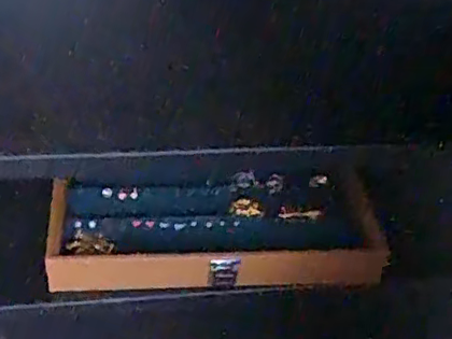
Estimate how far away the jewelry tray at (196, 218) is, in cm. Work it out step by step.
Endpoints: (45, 238), (382, 229)
Physical size ≈ 37.5 cm
Size in pixels = √((382 - 45)² + (238 - 229)²) = 337 px
Focal length ≈ 640 px
Distance = focal length · physical size / size in pixels = 640 · 37.5 / 337 = 71.2 cm
